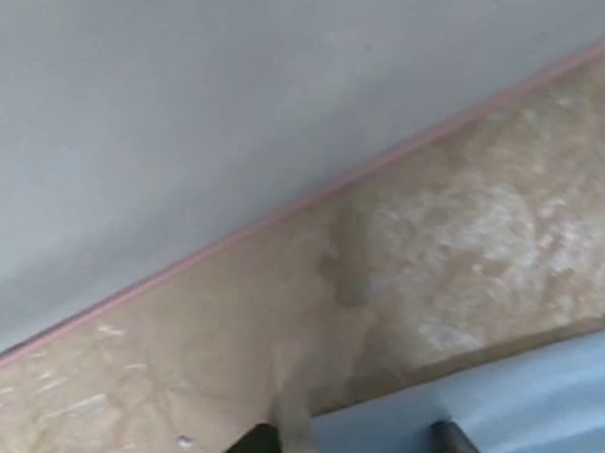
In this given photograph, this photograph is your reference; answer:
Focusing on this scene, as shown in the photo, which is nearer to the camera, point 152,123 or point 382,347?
point 152,123

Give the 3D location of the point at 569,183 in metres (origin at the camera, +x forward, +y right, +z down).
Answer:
(0.130, 0.047, -0.008)

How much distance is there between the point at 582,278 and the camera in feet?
0.452

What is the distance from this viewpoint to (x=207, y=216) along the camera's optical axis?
0.124 metres

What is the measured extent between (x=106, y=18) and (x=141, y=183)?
25mm

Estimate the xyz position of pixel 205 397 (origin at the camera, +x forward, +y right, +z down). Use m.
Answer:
(0.145, -0.018, 0.033)

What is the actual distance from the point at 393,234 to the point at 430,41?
0.034 m

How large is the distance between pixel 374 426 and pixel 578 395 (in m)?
0.041

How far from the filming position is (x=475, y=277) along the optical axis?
137 millimetres

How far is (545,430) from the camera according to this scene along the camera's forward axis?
14.5cm

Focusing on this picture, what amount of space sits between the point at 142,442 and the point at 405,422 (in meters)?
0.051

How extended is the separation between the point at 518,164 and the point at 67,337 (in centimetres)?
8.5

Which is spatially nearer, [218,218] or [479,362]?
[218,218]

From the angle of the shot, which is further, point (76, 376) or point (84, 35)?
point (76, 376)

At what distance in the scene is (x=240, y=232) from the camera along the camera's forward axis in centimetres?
12.8

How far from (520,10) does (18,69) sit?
7.3cm

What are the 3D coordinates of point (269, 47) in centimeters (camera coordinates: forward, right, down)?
(11.7, -0.5, -2.6)

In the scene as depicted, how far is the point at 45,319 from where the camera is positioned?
126 mm

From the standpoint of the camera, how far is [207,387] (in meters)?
0.144

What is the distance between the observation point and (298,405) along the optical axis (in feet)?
0.479

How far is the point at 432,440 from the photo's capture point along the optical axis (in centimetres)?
14.0
